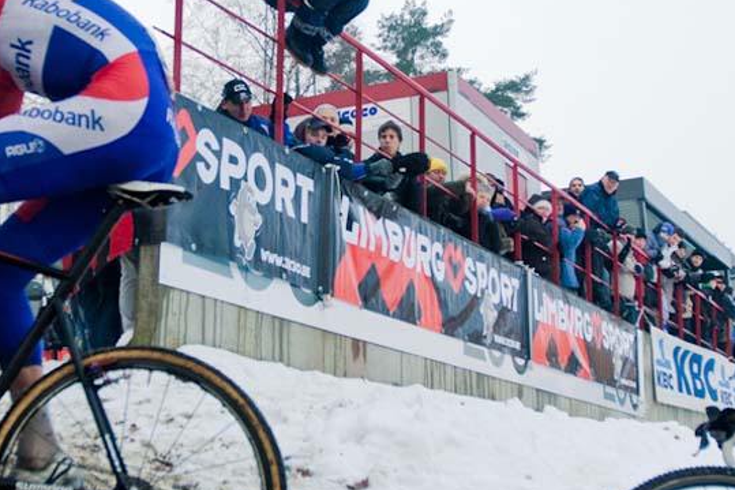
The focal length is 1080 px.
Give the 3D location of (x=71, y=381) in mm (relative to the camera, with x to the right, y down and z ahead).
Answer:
(-890, 409, 3148)

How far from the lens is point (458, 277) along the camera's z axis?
39.4 ft

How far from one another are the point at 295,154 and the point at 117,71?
606 cm

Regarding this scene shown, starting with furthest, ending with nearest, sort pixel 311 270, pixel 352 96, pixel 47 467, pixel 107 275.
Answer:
pixel 352 96, pixel 311 270, pixel 107 275, pixel 47 467

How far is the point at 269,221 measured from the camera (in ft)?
29.4

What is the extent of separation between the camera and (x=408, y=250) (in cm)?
1106

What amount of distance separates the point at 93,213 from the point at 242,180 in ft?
16.6

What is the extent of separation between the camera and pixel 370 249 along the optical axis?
34.1ft

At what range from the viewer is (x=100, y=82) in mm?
3367

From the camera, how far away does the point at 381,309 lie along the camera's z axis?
34.2 feet

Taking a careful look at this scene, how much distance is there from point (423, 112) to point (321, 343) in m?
4.67

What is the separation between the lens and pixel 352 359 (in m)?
9.92

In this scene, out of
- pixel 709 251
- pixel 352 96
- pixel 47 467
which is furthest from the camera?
pixel 709 251

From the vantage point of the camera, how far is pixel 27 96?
3508 mm

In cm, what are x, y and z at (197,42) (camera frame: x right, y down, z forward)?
(-520, -611, 3262)

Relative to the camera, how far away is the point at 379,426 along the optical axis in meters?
7.11

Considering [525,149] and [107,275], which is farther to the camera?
[525,149]

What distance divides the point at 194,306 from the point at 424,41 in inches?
1548

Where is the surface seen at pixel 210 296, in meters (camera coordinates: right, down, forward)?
(-1.22, 0.40, 8.23)

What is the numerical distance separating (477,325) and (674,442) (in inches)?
98.1

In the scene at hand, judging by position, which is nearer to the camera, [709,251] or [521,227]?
[521,227]

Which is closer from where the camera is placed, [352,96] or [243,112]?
[243,112]

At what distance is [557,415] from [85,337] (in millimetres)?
7906
